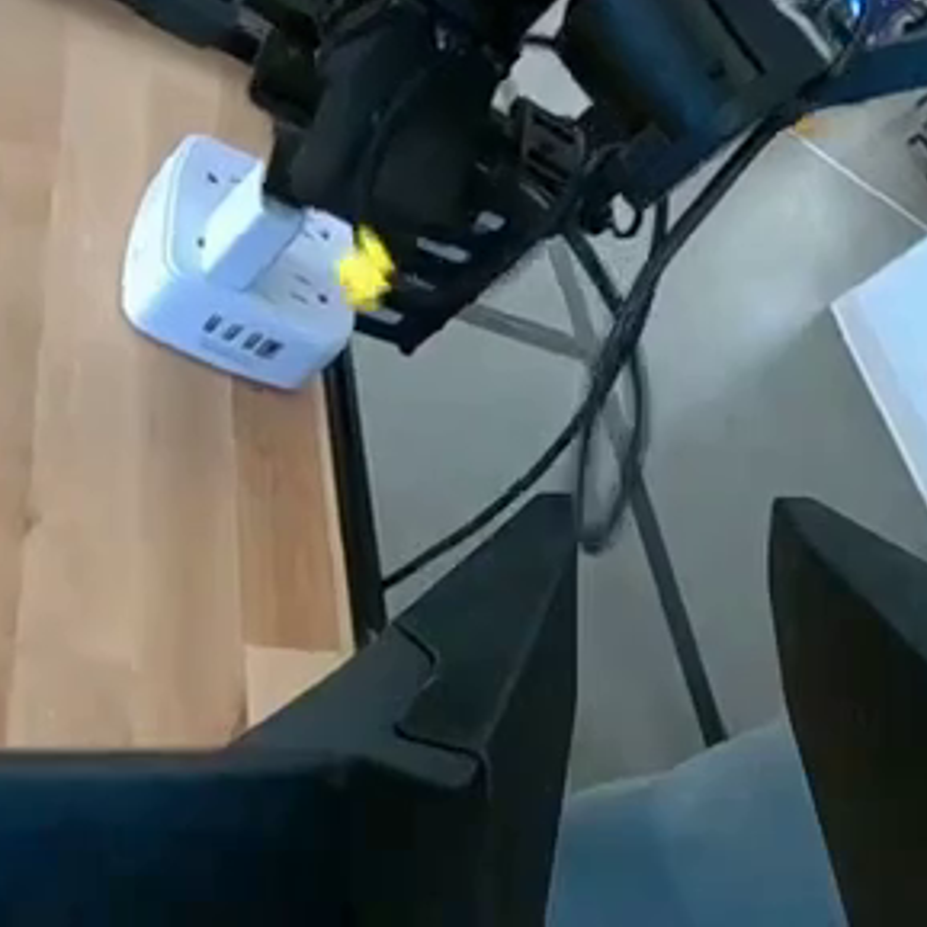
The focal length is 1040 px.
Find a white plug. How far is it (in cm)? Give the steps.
Position in the image: (232, 290)
Edges: (140, 216), (352, 322)
Size in pixels = √((352 − 140)² + (322 − 216)²) = 237 px
Physical size ≈ 10.8 cm
Depth = focal length × physical size / size in pixels = 1040 × 10.8 / 237 = 47.4 cm
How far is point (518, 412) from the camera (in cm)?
202.6
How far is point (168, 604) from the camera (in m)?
0.403
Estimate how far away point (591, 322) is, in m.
2.437
